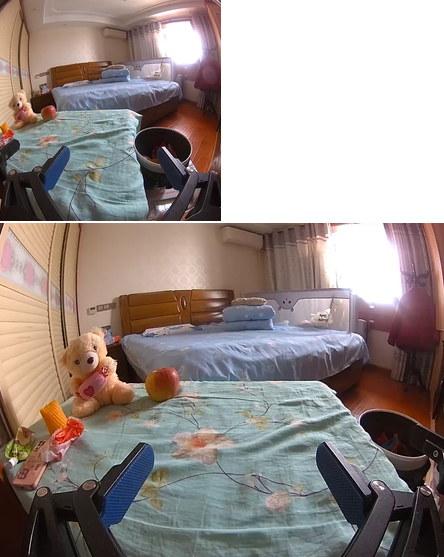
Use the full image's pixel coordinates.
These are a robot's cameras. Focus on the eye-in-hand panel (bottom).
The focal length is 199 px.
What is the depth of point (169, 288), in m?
2.420
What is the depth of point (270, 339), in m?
0.959
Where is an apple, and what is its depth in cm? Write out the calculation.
Pixel: (163, 385)
Edges: (157, 369), (167, 399)
Apparent size = sqrt((167 - 157)**2 + (399 - 369)**2) = 32 px
True size ~ 7.8 cm
Depth = focal length * true size / apparent size = 199 * 7.8 / 32 = 48.5 cm
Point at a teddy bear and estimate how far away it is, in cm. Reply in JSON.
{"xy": [90, 373], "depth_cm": 39.6}
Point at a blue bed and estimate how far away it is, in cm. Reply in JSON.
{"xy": [242, 352], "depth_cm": 77.9}
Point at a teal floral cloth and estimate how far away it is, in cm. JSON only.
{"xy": [230, 433], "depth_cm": 34.1}
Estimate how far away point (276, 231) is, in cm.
268.1
